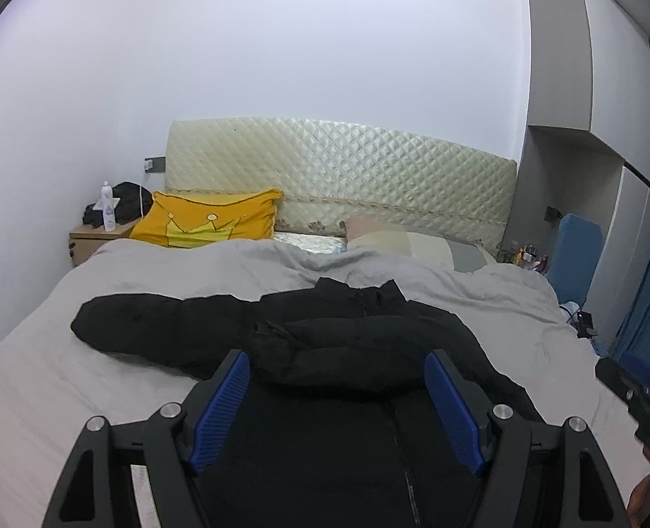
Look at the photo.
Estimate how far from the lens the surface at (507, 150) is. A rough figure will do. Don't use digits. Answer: One hundred twenty centimetres
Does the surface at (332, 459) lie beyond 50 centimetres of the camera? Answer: No
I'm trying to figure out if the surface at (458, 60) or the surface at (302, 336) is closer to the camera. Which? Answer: The surface at (302, 336)
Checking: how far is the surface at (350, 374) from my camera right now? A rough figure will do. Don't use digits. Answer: Thirty-nine centimetres
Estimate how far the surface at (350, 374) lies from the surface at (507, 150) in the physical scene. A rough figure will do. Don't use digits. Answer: One hundred forty-four centimetres
